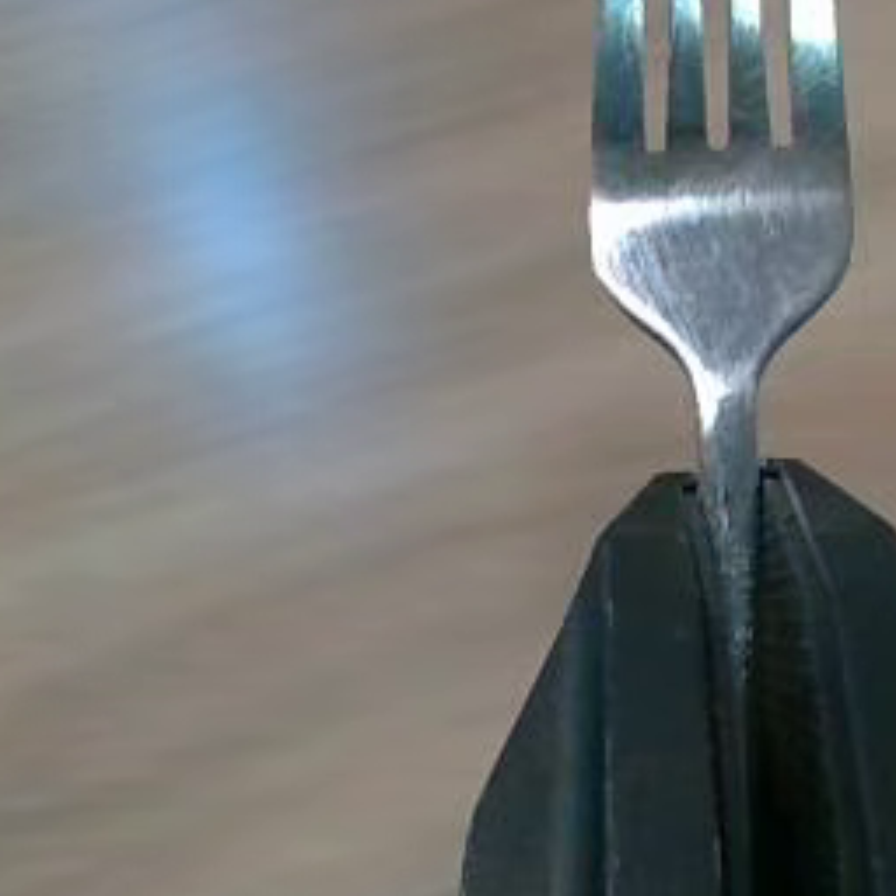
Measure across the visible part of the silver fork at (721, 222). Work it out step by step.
True span ≈ 2.3 cm
Opposite edges: (594, 230), (852, 214)
Span in the image = √((852 - 594)² + (230 - 214)²) = 258 px
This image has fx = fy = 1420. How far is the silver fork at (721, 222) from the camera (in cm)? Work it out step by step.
Depth = focal length × true span / span in the image = 1420 × 2.3 / 258 = 12.7 cm
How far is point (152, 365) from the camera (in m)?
0.347
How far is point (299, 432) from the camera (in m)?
0.315
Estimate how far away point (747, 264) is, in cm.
12.0
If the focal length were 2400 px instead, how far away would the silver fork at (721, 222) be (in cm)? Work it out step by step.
Depth = focal length × true span / span in the image = 2400 × 2.3 / 258 = 21.4 cm
